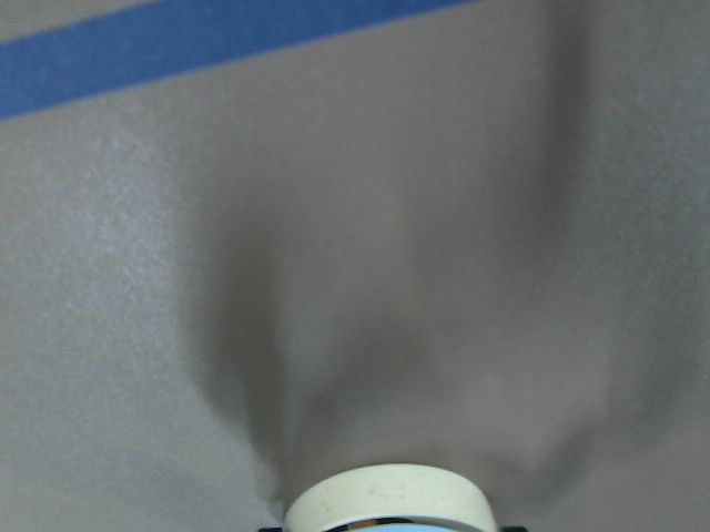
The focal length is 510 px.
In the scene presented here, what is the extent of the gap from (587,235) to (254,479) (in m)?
0.110

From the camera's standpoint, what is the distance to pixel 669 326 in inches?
4.77

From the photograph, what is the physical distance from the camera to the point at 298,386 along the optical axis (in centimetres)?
12.7

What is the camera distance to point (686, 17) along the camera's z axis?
0.082 m

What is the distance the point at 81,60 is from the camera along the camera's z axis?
0.266 ft

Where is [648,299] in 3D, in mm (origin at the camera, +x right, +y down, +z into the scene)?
(66, 7, 116)

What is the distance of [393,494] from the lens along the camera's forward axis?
139mm

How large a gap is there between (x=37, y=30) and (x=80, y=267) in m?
0.045

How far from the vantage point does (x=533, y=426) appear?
14.0 centimetres

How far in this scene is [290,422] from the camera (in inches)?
5.29

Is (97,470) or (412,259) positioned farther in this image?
(97,470)

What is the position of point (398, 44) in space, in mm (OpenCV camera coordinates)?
(7, -36, 82)

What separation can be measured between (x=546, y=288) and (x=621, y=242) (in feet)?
0.058

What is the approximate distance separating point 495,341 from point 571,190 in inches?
1.59

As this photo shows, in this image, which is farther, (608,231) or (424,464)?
(424,464)

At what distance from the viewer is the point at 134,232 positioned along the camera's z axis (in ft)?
0.328

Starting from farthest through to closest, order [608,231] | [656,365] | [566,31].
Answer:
[656,365] → [608,231] → [566,31]

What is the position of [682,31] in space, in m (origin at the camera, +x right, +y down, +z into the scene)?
(0.053, -0.039, 0.083)

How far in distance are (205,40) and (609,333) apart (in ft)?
0.349

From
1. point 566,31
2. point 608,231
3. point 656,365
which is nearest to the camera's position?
point 566,31

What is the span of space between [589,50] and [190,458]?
134 millimetres

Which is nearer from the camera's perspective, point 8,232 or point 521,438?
point 8,232

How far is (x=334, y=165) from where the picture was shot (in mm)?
94
